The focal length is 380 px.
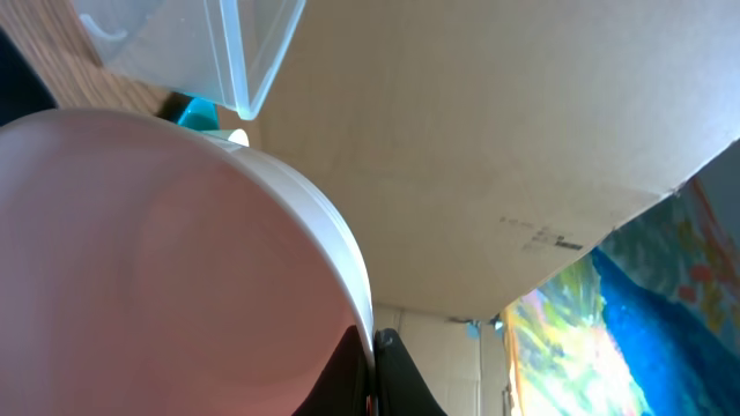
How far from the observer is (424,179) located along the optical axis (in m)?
0.764

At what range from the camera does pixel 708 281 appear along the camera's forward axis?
6.019 ft

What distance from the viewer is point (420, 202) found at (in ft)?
2.716

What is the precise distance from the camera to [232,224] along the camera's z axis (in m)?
0.110

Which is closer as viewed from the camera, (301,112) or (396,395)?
(396,395)

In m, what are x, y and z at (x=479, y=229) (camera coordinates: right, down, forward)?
(0.252, 0.048, 0.878)

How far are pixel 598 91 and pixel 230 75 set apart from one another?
53.9 cm

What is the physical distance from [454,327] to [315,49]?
3.476 ft

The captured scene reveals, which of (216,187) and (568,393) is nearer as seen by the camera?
(216,187)

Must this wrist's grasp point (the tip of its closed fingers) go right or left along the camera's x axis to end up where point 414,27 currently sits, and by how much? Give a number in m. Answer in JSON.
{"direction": "right", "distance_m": 0.060}

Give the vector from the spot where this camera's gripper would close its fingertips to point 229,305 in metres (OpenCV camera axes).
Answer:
(-0.043, -0.003, 0.022)

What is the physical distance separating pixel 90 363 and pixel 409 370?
105mm

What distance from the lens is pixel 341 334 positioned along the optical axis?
112 millimetres

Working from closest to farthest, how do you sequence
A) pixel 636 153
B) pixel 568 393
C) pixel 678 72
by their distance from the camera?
pixel 678 72 < pixel 636 153 < pixel 568 393

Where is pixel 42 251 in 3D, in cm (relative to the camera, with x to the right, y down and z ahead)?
(-9.3, 1.2, 10.5)

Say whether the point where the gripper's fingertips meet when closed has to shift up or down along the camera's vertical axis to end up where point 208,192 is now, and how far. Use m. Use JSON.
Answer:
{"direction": "up", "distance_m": 0.038}

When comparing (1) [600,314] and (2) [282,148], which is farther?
(1) [600,314]

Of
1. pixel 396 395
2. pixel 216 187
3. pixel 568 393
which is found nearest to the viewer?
pixel 396 395

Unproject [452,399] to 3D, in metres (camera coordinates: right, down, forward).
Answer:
(0.260, 0.609, 1.195)

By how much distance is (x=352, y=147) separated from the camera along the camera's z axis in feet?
2.365

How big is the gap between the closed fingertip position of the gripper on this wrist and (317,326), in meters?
0.024

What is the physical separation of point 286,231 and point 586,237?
0.898 metres

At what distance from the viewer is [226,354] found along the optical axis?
0.120 m

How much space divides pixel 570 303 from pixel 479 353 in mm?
575

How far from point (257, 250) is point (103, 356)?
0.197 ft

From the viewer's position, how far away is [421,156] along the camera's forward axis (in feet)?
2.338

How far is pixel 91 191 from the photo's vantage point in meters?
0.103
